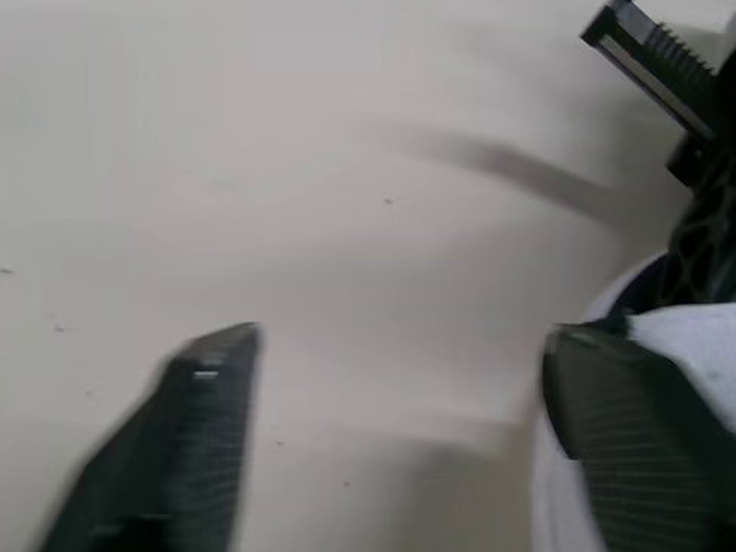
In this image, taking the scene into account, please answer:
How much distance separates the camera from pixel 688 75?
15.3 cm

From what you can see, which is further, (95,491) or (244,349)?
(244,349)

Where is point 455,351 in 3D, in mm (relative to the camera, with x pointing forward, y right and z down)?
(140, 20, 18)

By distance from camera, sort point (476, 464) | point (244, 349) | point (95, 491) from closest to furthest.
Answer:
point (95, 491), point (244, 349), point (476, 464)

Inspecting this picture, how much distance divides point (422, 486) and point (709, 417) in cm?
6.5

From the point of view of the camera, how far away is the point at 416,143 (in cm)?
17.5

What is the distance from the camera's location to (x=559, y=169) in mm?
179

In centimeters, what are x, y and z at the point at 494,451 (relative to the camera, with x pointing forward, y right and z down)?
(12.7, 2.7, 3.8)

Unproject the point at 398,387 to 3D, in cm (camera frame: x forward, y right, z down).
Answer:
(13.2, 0.7, 2.5)

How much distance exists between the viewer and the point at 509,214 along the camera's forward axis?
0.166m

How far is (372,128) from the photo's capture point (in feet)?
0.577

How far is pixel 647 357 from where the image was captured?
77 millimetres

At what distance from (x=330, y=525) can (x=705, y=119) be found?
0.136m

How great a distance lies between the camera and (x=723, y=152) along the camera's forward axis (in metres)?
0.147

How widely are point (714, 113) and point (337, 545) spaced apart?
0.139 m

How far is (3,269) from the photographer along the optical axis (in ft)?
0.438

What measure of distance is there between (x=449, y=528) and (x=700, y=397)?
0.062m

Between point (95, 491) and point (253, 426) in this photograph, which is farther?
point (253, 426)

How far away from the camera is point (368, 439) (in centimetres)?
12.3

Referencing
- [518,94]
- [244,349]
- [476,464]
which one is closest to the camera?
[244,349]

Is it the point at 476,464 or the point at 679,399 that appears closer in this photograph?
the point at 679,399

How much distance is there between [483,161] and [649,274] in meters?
0.055

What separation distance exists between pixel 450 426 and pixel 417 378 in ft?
0.042
